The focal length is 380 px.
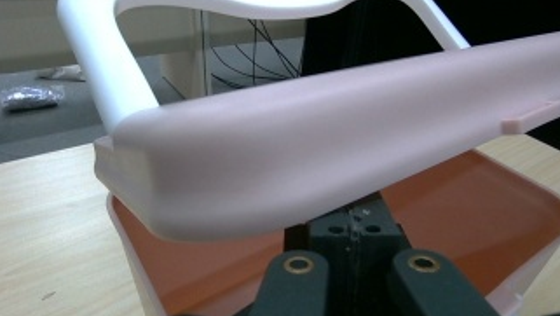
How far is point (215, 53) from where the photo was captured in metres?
2.197

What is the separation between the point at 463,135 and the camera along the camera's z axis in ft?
0.352

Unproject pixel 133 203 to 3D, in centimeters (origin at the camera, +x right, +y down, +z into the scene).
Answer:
(-3.3, 1.0, 8.8)

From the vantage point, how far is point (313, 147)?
8.1 centimetres

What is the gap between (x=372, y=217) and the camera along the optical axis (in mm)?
84

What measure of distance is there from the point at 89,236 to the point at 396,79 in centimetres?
32.6

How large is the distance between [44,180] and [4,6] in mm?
1186

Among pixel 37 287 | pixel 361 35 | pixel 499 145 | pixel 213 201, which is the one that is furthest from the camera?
pixel 361 35

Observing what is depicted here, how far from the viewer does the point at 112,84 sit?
0.317ft

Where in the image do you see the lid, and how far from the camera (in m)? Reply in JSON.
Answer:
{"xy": [330, 133], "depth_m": 0.083}

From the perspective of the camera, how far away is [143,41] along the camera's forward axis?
1.541 m

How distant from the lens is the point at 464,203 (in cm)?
25.3

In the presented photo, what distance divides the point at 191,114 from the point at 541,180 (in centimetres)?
50.7

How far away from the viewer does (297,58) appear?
6.345 feet

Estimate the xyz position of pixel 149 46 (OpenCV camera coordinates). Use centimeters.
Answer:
(-51.6, -44.1, 156.3)

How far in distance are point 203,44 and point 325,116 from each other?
1662 mm

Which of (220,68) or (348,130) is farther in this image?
(220,68)

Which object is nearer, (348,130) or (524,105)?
(348,130)
